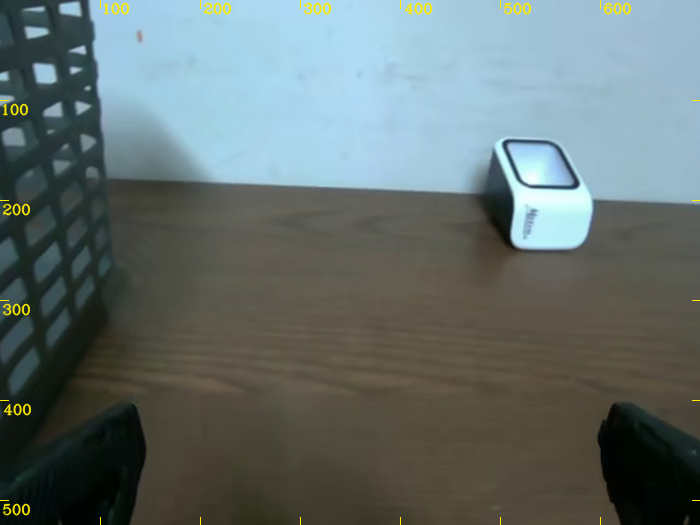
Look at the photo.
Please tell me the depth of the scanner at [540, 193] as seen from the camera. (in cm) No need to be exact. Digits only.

49

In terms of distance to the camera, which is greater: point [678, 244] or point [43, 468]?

point [678, 244]

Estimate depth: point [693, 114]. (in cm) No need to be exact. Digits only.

59

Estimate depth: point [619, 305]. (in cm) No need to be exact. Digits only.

43

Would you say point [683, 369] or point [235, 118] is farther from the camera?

point [235, 118]

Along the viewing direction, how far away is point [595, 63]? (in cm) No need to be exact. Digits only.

55

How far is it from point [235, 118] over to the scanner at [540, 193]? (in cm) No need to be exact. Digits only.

37

